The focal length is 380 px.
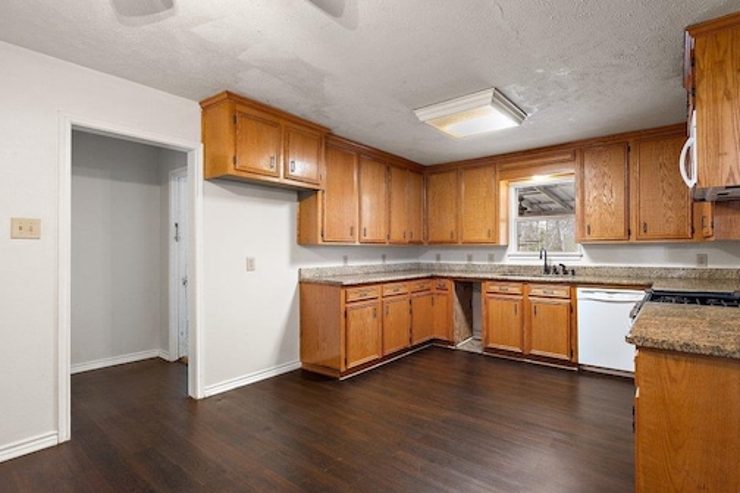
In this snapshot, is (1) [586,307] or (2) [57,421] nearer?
(2) [57,421]

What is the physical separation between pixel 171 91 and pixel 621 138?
13.4ft

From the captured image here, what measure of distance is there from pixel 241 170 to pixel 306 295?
142 centimetres

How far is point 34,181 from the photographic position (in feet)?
7.98

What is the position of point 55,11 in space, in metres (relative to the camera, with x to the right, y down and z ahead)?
(-1.55, -1.17, 2.00)

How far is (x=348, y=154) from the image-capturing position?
4211 mm

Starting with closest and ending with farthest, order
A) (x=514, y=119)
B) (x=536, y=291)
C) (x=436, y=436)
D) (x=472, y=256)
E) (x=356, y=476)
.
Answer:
(x=356, y=476) < (x=436, y=436) < (x=514, y=119) < (x=536, y=291) < (x=472, y=256)

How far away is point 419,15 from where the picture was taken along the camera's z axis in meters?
1.89

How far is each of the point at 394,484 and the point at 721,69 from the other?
2.64m

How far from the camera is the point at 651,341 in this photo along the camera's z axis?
1.19 meters

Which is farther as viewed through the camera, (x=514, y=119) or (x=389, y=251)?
(x=389, y=251)

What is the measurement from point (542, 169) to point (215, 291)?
144 inches

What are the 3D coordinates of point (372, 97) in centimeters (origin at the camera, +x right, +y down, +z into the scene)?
(3, -115, 295)

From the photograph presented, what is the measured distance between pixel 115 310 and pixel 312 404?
2573 millimetres

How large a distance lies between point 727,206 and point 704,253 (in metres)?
1.12

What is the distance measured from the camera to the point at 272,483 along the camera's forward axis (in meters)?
1.95

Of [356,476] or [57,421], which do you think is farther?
[57,421]

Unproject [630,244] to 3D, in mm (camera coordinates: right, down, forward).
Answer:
(2754, -22, 3786)

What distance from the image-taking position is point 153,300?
4.39 m

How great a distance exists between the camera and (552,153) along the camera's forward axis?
161 inches

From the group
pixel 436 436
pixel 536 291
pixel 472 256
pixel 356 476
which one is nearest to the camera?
pixel 356 476

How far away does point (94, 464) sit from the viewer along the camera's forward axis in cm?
220

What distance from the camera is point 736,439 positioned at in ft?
3.54
